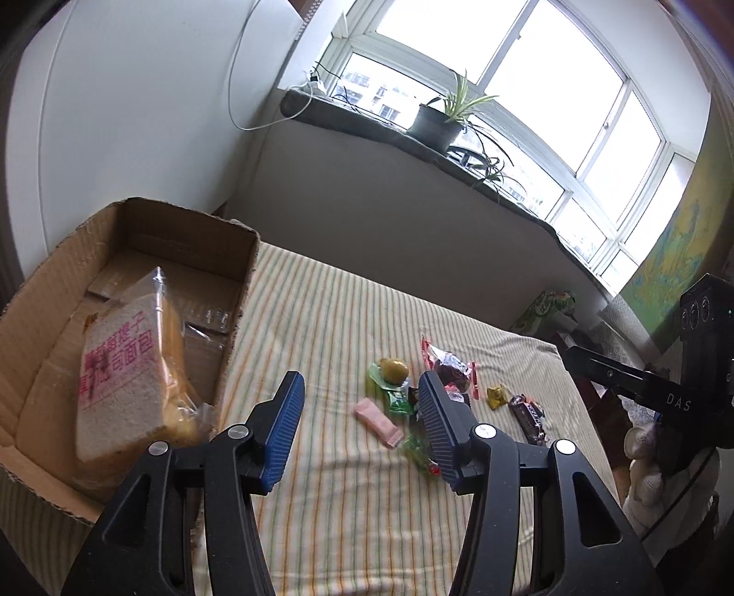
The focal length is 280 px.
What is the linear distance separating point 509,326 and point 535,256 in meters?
0.33

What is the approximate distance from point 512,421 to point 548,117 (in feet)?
5.75

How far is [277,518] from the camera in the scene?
13.5cm

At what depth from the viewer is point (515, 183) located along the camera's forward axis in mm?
1404

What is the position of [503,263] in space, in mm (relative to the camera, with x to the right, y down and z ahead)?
(475, -138, 855)

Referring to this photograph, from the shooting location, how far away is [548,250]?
2.684ft

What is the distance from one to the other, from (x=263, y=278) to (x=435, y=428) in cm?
26.4

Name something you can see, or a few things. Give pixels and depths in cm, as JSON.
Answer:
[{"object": "box", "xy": [137, 256], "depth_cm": 22.3}]

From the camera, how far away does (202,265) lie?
10.08 inches

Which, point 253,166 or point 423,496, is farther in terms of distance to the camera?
point 253,166

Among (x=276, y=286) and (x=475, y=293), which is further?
(x=475, y=293)

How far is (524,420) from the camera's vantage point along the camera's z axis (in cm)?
30.3

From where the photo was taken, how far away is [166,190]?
13.03 inches

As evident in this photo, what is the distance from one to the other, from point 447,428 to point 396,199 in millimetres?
723

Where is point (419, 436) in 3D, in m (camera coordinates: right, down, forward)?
(0.053, 0.121, 0.235)

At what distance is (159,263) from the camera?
0.767 feet

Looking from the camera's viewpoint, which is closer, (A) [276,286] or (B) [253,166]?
(A) [276,286]

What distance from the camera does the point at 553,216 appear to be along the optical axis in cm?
148.8
